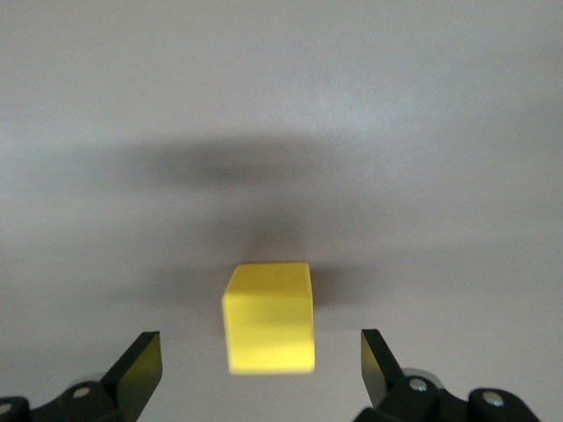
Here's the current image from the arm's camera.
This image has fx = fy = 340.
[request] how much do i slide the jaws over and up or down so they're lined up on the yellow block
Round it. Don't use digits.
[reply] right zero centimetres, up one centimetre
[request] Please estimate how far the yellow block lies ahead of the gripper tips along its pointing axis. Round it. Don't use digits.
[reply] three centimetres
